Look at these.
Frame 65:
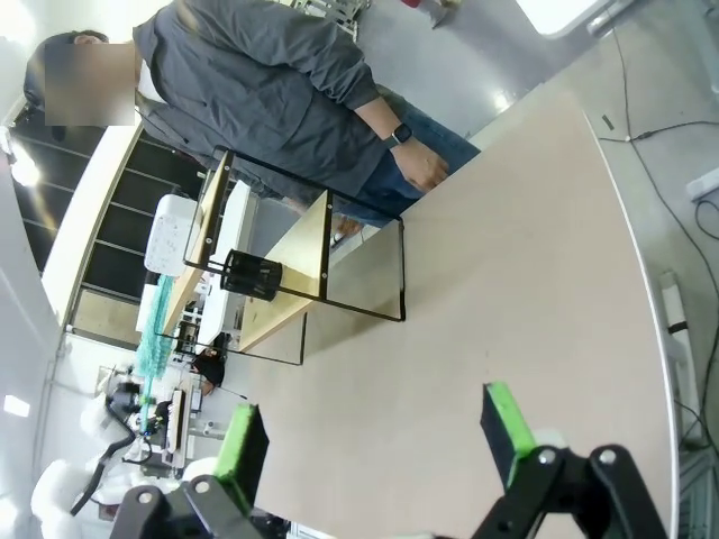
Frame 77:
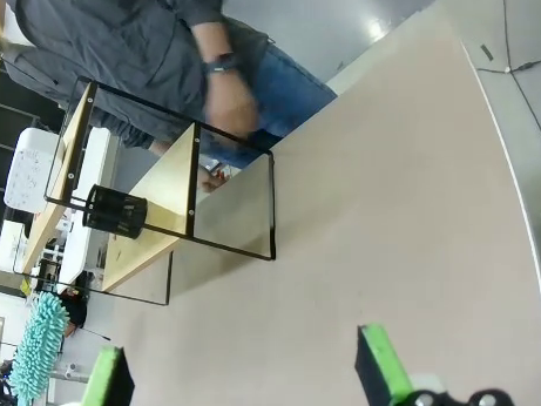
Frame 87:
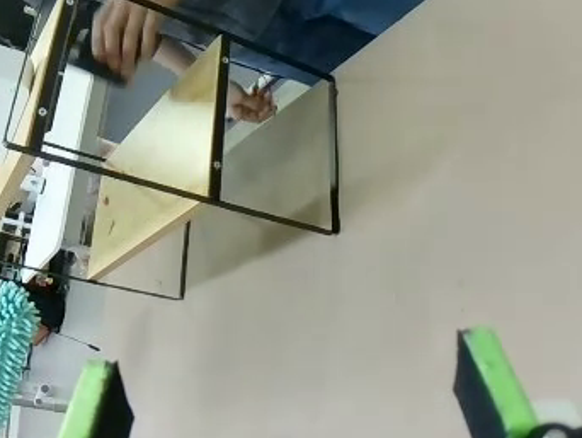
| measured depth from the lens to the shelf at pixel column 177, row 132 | 0.70 metres |
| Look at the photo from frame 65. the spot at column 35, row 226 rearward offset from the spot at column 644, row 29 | 3.27 metres |
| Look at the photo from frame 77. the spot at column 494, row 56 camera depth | 1.37 metres |
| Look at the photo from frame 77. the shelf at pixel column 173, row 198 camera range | 0.65 metres |
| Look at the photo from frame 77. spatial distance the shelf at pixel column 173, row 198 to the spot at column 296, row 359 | 0.31 metres |
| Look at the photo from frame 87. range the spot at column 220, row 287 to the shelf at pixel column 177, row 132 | 0.27 metres |
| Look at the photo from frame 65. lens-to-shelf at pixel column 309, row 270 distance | 0.64 metres |
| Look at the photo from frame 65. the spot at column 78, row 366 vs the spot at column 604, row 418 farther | the spot at column 78, row 366 |
